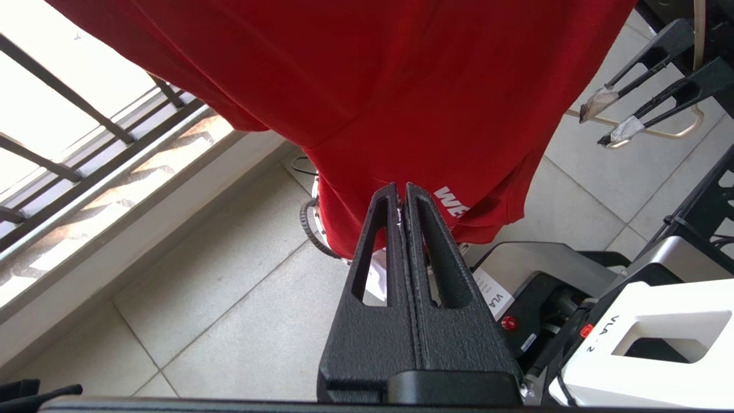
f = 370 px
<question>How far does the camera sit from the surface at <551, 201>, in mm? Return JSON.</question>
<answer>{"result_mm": 1097}</answer>
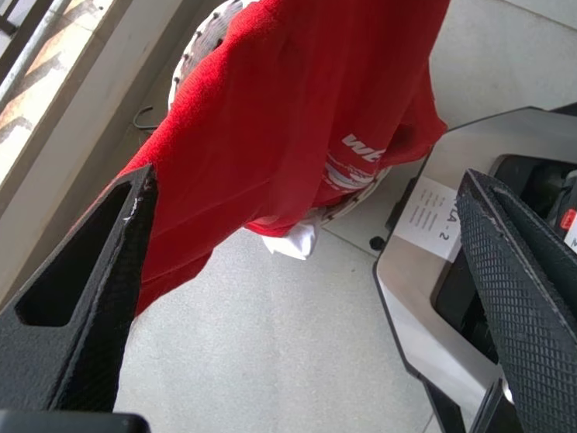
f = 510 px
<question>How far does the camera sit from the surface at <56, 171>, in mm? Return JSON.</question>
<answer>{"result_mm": 952}</answer>
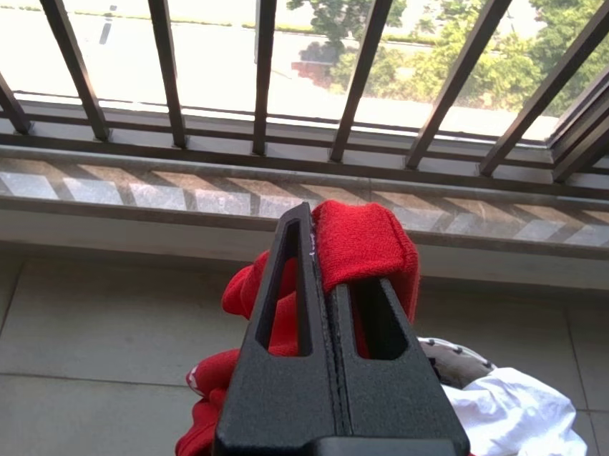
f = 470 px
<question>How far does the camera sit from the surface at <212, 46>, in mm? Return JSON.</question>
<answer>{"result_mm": 661}</answer>
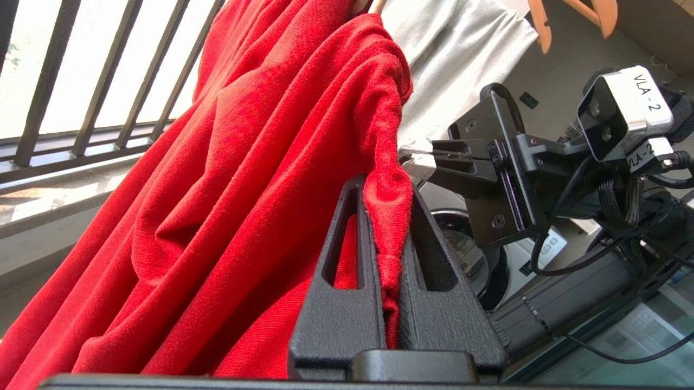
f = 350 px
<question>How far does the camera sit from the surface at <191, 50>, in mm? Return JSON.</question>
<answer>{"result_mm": 1041}</answer>
